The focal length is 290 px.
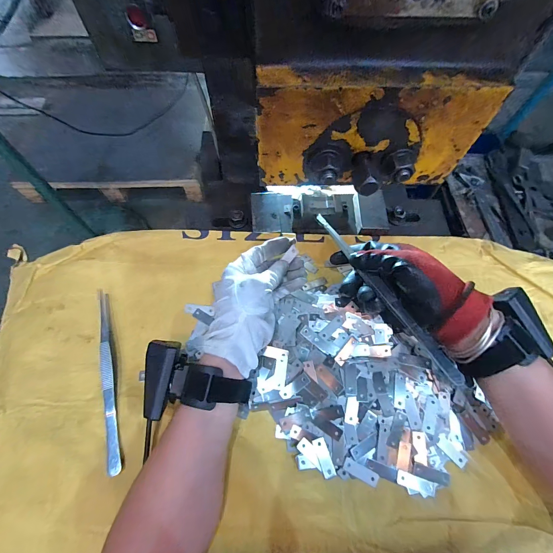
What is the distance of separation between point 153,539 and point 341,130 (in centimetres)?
33.2

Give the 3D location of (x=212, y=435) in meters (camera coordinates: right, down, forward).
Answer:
(-0.056, 0.139, 0.252)

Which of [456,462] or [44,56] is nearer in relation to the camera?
[456,462]

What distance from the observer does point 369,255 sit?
0.315 meters

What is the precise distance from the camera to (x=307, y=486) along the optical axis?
0.276 metres

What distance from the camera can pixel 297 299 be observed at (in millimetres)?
358

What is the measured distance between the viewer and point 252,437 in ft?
0.974

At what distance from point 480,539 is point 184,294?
0.393 m

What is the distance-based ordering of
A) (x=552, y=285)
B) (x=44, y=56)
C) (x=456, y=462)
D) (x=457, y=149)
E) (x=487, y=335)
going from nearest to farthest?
(x=457, y=149) → (x=487, y=335) → (x=456, y=462) → (x=552, y=285) → (x=44, y=56)

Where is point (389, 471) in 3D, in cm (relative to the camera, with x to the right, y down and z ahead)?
(11.3, 19.4, 28.5)

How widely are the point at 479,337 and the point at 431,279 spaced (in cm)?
6.6

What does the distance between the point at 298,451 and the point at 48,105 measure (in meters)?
1.729

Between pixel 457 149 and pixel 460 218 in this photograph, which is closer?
pixel 457 149

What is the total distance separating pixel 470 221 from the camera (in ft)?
2.304

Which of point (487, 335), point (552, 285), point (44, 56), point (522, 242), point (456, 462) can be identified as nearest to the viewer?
point (487, 335)

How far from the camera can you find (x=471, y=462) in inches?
11.40

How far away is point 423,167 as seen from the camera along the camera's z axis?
9.71 inches

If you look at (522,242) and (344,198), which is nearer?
(344,198)

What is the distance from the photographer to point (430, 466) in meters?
0.286

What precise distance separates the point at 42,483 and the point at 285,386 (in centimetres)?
24.5

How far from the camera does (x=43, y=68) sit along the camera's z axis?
1241 mm

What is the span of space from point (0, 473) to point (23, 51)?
161.9 cm

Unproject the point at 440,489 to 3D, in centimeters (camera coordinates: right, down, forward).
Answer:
(16.0, 20.7, 28.0)
